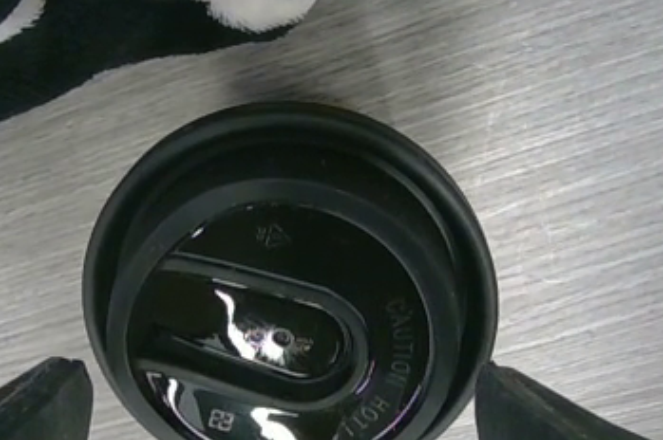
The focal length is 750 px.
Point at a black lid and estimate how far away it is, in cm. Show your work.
Pixel: (293, 300)
Opposite edges: (84, 294), (496, 294)
Span in the image = 496 − 84 = 412 px
Real span ≈ 8.5 cm
Distance from the camera = focal length × real span / span in the image = 750 × 8.5 / 412 = 15.5 cm
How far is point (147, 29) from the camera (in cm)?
19.3
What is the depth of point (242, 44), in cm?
22.5
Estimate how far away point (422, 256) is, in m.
0.136
